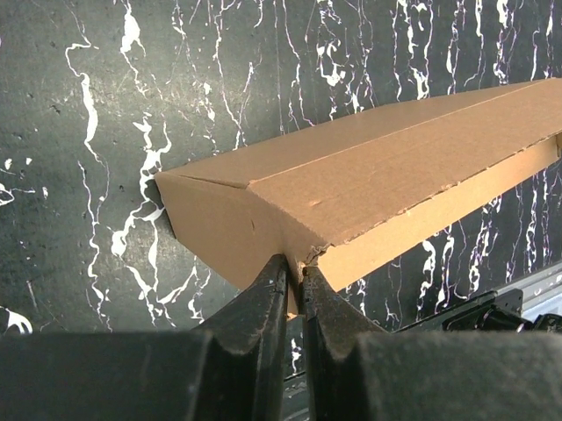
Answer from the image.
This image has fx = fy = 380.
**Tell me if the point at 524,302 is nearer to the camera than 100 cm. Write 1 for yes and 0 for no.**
1

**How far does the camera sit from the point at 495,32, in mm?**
Depth: 497 mm.

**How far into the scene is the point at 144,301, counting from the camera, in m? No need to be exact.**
I'd say 0.33 m.

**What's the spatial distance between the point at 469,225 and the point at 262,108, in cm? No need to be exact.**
Somewhere around 36 cm.

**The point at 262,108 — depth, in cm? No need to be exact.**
Close to 35 cm.

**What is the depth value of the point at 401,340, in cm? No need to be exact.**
3 cm, roughly.

